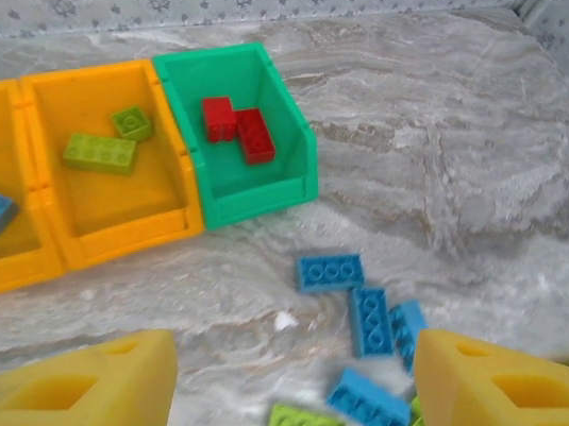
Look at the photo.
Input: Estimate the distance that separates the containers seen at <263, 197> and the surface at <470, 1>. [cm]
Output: 59.5
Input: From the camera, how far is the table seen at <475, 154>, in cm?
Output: 54.4
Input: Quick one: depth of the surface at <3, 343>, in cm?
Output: 34.6
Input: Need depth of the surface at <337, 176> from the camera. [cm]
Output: 48.6
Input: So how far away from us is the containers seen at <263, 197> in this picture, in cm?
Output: 40.6
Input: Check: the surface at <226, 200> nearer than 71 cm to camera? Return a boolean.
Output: true
